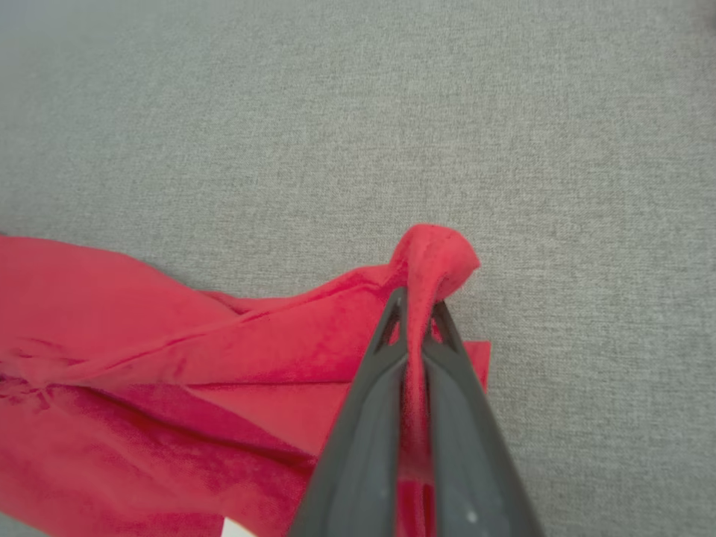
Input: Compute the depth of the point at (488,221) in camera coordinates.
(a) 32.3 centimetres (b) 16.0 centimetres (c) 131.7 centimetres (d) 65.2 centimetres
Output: (b) 16.0 centimetres
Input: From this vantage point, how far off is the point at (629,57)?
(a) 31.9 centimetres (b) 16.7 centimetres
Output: (b) 16.7 centimetres
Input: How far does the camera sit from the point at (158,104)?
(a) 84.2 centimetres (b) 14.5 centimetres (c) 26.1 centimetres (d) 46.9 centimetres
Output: (c) 26.1 centimetres
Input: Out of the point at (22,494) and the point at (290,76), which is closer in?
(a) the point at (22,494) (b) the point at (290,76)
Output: (a) the point at (22,494)
